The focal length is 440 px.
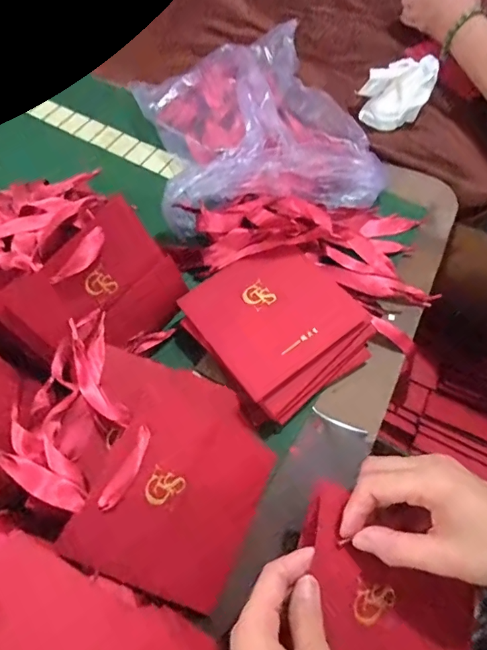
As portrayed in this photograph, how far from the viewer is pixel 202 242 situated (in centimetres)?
50.4

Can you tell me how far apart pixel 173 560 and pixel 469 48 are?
2.443 ft

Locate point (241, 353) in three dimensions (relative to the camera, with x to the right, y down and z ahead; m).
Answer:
(-0.002, 0.028, 0.422)

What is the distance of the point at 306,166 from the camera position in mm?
478

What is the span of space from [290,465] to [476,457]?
0.391 m

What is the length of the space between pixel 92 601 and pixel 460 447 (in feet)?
1.816

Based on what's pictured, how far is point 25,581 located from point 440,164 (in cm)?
62.5

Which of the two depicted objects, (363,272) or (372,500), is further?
(363,272)

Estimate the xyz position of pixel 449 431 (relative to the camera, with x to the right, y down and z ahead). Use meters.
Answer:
(0.311, 0.160, 0.658)

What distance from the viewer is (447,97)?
2.155 ft

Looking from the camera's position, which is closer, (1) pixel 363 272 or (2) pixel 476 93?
(1) pixel 363 272

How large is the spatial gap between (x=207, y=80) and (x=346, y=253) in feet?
1.067

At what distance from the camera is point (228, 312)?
0.439 metres

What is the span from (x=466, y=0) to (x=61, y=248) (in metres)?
0.697

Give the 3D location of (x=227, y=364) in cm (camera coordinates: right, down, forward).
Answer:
(-1.5, 3.7, 41.6)

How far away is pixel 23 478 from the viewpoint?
13.05 inches

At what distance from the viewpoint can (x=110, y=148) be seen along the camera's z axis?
61.4 cm

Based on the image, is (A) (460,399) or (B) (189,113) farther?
(A) (460,399)

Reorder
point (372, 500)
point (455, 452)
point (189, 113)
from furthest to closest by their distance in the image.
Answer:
1. point (455, 452)
2. point (189, 113)
3. point (372, 500)

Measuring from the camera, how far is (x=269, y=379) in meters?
0.418

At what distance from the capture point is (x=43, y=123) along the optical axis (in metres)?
0.641

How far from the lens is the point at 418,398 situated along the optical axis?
71.1 cm

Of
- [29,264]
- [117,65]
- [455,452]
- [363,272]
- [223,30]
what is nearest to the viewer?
[29,264]
